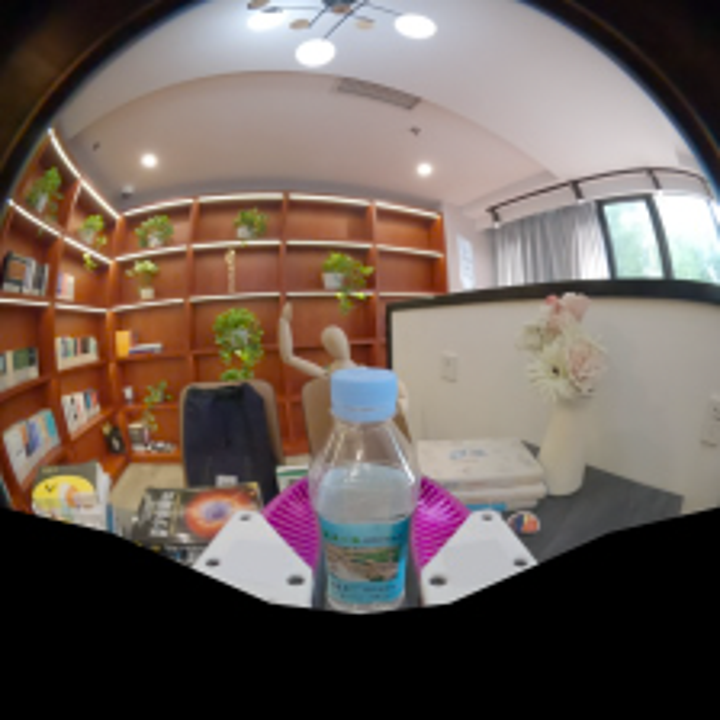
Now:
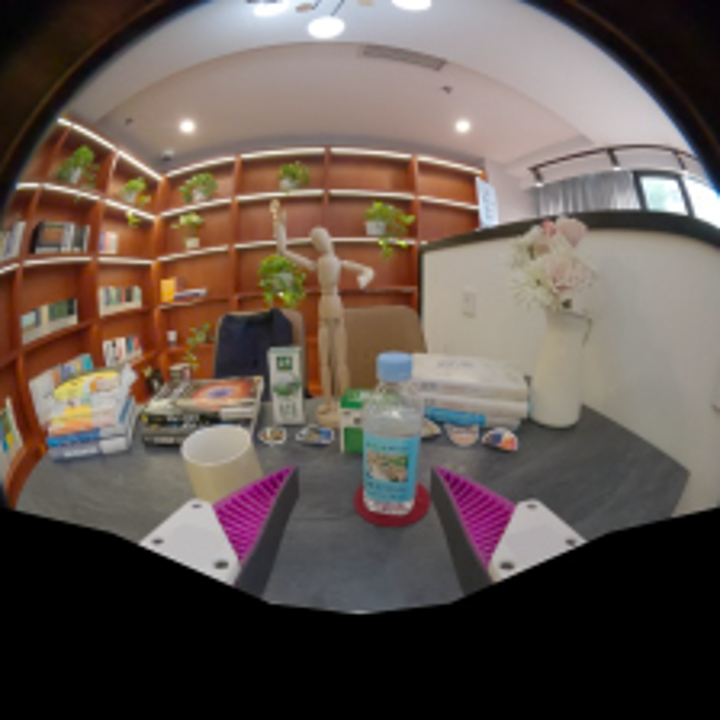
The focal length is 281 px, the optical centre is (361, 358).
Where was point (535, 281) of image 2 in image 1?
[552, 370]
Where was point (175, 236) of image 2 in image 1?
[129, 284]
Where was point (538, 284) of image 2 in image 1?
[556, 374]
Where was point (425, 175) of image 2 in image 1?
[383, 221]
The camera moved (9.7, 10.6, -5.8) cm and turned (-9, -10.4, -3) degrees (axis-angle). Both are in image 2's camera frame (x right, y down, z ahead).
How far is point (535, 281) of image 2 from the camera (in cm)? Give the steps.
Same point in image 1: (552, 370)
Lens distortion: too large to triangulate
Depth ≈ 38.0 cm
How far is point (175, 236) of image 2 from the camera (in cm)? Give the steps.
Same point in image 1: (129, 284)
Lens distortion: too large to triangulate
Depth ≈ 205.0 cm
